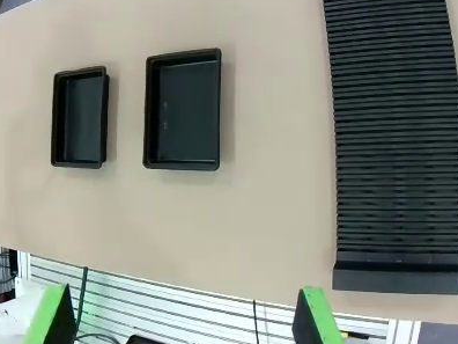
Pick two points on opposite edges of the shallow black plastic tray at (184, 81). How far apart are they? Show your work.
Physical span ≈ 12.6 cm
Edge pixels: (144, 108), (218, 110)
Span in the image = √((218 − 144)² + (110 − 108)²) = 74 px
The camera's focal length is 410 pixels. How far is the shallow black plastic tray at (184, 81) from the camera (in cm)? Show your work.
Depth = focal length × physical span / span in the image = 410 × 12.6 / 74 = 69.8 cm
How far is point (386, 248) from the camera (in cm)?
50.2
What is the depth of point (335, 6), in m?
0.520
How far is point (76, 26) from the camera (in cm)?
80.6
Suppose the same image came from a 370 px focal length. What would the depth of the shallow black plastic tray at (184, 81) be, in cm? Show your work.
Depth = focal length × physical span / span in the image = 370 × 12.6 / 74 = 63.0 cm
